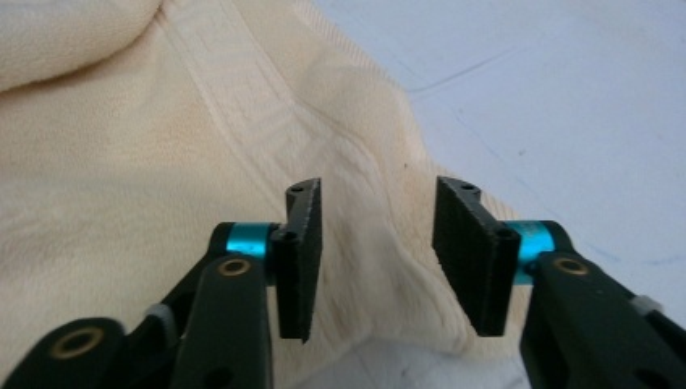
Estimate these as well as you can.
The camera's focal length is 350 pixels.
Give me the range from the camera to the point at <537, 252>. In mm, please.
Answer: Around 74 mm
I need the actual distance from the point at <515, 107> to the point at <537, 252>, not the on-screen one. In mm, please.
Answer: Around 138 mm
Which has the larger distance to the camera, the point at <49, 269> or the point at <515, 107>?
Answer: The point at <515, 107>
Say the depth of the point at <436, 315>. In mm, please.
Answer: Around 110 mm
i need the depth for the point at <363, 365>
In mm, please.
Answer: Around 126 mm
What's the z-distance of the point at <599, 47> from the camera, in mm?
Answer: Around 213 mm
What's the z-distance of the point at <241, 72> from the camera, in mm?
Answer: Around 197 mm
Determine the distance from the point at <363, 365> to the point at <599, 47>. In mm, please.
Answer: Around 230 mm
